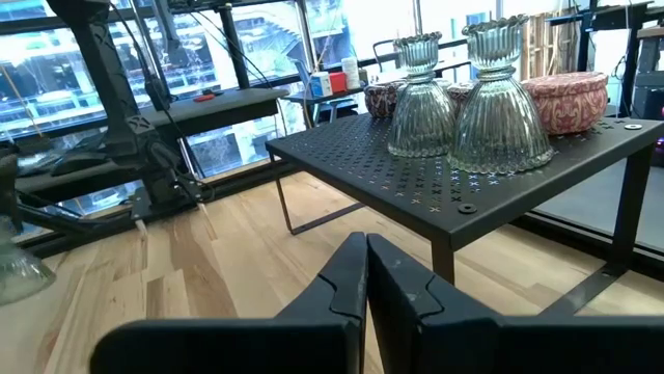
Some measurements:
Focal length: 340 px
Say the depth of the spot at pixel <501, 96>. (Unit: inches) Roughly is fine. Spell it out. Nine inches.
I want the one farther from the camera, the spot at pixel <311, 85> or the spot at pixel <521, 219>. The spot at pixel <311, 85>.
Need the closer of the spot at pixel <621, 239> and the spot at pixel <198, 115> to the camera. The spot at pixel <621, 239>.
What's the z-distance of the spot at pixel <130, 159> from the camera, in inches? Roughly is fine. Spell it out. Twenty-three inches.
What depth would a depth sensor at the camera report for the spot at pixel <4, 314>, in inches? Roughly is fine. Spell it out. Seventeen inches.
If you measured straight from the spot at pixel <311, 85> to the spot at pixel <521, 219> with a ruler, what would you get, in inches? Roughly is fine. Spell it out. Eighty-eight inches.
